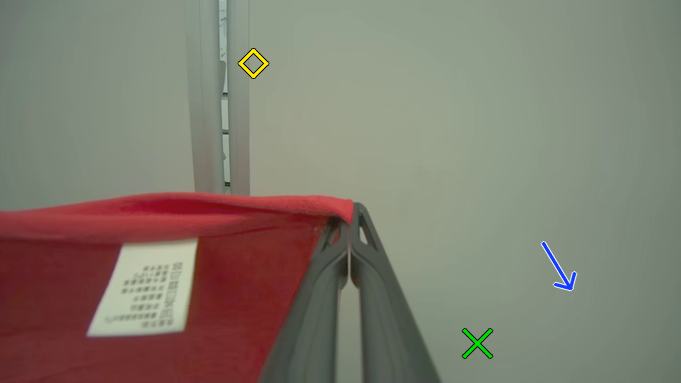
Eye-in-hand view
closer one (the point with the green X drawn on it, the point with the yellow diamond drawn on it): The point with the yellow diamond drawn on it
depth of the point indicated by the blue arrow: 45.1 centimeters
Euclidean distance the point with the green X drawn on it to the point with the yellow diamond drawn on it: 59.0 centimeters
